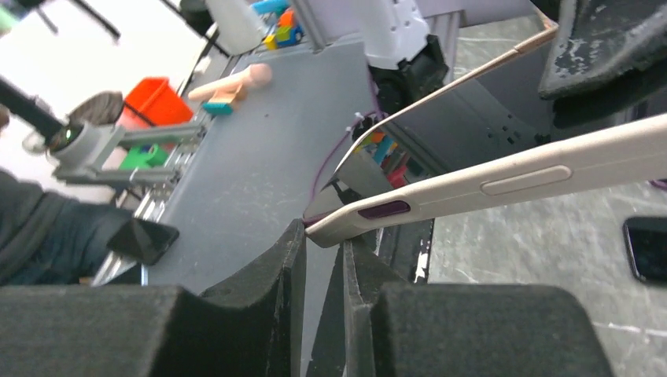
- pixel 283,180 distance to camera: 22 in
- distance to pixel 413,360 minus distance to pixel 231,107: -28 in
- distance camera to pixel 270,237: 20 in
